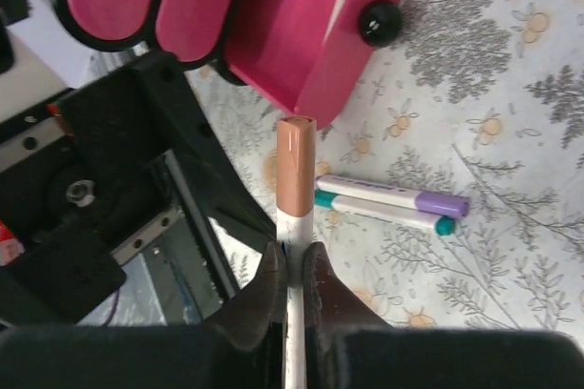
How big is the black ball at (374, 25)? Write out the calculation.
Actual span ≈ 2.7 cm
Endpoints: (360, 33), (400, 13)
Span in pixels = √((400 - 360)² + (33 - 13)²) = 45 px
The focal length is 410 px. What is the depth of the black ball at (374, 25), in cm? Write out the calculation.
Depth = focal length · actual span / span in pixels = 410 · 2.7 / 45 = 24.6 cm
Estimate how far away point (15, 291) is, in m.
0.162
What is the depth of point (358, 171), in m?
0.313
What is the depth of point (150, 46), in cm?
30.6
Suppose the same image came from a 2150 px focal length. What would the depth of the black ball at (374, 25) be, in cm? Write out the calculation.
Depth = focal length · actual span / span in pixels = 2150 · 2.7 / 45 = 129.0 cm
